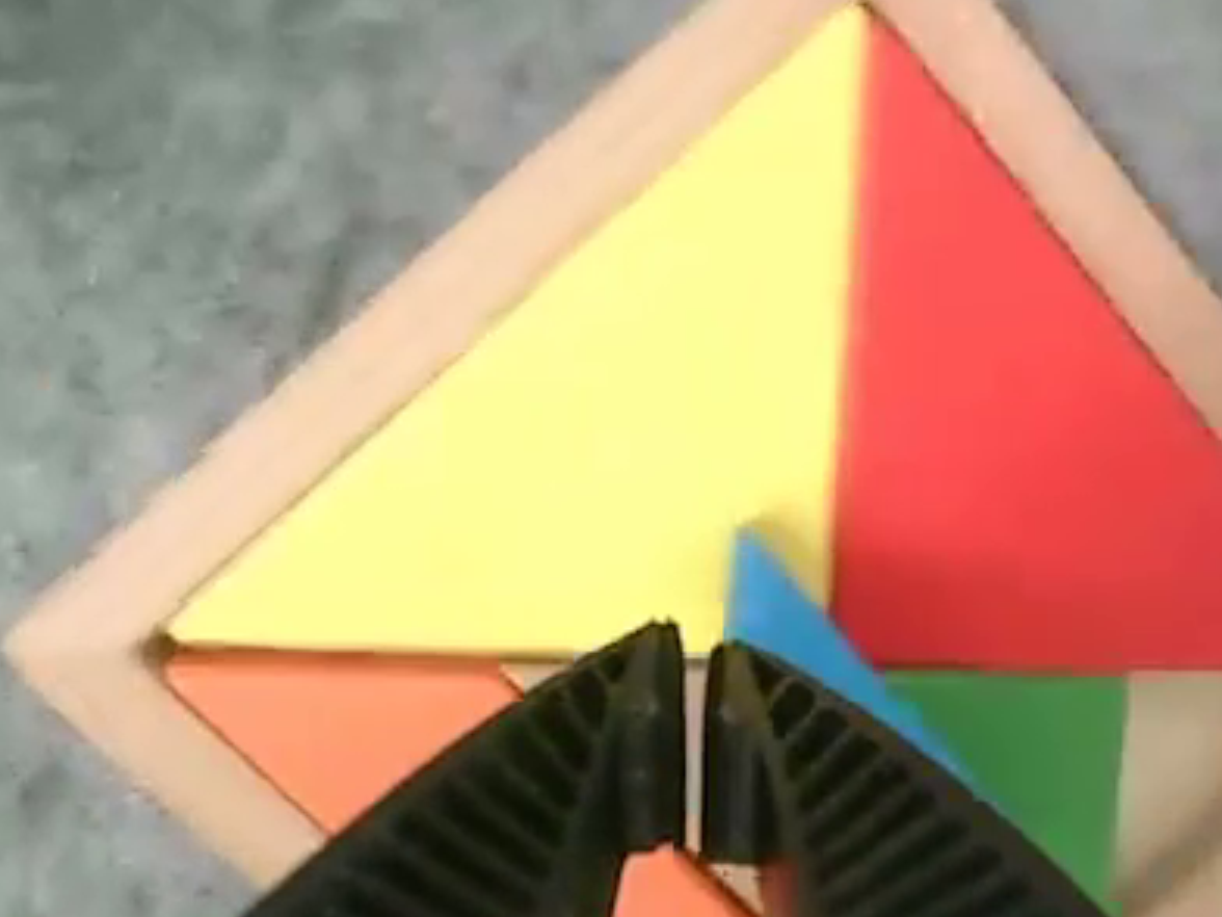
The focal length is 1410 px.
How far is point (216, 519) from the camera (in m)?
0.147
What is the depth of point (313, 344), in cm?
15.7
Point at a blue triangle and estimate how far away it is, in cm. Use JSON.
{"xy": [768, 609], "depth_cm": 15.1}
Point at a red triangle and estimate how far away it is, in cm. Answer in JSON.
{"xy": [1045, 513], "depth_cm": 16.0}
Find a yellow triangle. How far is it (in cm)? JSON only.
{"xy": [556, 497], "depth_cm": 15.1}
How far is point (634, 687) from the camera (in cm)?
11.8
